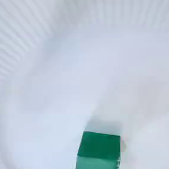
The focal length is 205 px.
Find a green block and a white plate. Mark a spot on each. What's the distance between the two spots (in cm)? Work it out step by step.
Green block: at (98, 161), depth ≈ 10.6 cm
White plate: at (115, 30), depth ≈ 10.0 cm
Gap across the image ≈ 6.6 cm
Depth gap = 10.6 − 10.0 = 0.6 cm
Straight-line distance = √(gap across the image² + depth gap²) = √(6.6² + 0.6²) = 6.6 cm
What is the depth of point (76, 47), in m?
0.103
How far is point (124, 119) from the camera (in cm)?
12.1
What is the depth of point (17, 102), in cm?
11.4
